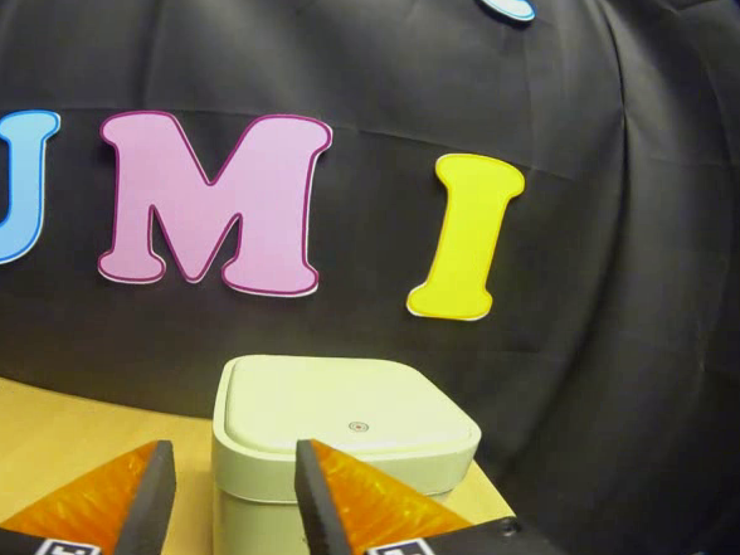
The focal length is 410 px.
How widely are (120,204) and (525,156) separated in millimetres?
661

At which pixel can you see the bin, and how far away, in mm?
(261, 546), 224 mm

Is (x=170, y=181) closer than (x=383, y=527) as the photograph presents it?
No

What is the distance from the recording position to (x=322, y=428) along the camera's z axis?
0.26 meters

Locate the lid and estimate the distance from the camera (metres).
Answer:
(346, 418), 0.283 metres

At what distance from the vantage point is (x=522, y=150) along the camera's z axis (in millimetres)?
618

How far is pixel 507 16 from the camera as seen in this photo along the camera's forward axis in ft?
1.85

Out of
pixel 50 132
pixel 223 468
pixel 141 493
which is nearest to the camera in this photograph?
pixel 141 493

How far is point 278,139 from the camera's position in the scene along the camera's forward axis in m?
0.54

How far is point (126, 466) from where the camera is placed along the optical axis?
0.10m

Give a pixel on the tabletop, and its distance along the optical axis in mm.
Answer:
(34, 437), 460 mm

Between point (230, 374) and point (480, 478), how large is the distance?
53.7 centimetres

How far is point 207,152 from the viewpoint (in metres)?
0.53

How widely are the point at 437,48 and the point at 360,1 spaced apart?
0.15m

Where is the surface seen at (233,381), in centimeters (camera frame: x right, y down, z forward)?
(-11.1, 10.2, 31.8)

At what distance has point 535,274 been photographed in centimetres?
69.1

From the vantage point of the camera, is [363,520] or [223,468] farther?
[223,468]

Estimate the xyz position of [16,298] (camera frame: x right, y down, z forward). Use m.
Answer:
(-0.625, 0.047, 0.525)

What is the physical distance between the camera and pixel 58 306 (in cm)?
54.9

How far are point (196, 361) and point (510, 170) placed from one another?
0.64m
